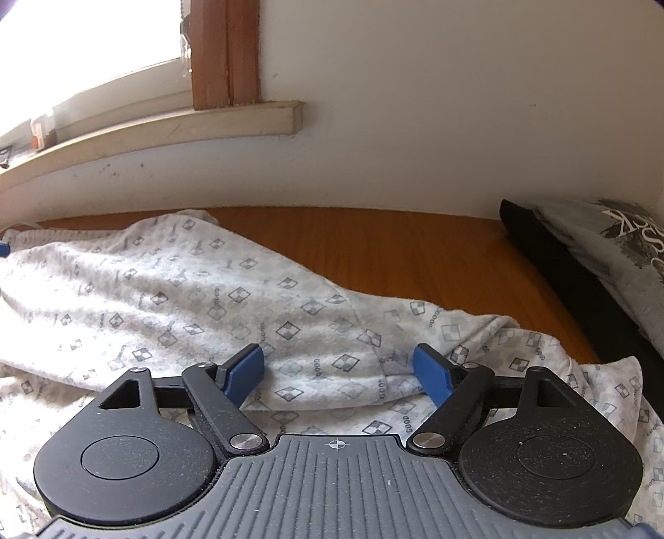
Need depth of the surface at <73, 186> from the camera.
Approximately 12.1 in
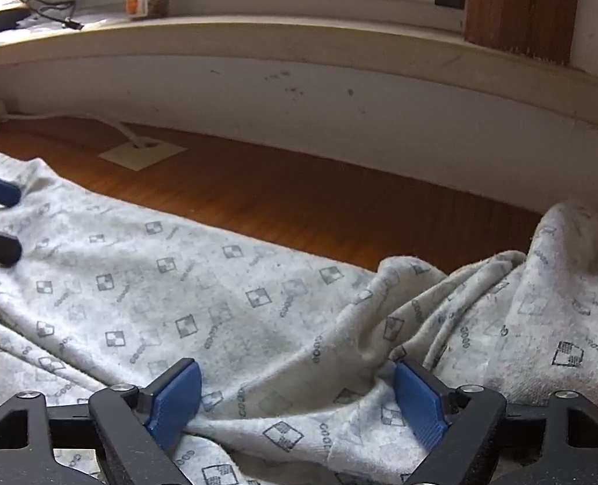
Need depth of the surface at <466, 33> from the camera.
Approximately 9.9 in
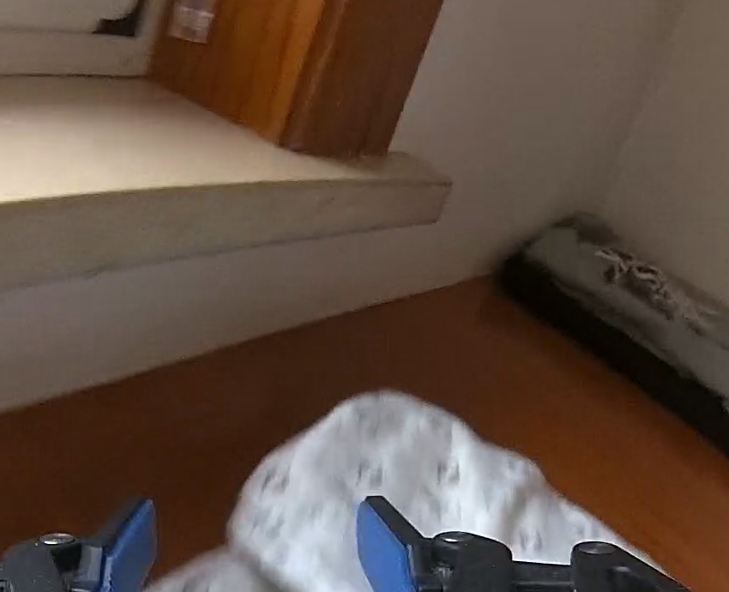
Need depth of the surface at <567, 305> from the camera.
Approximately 22.7 in
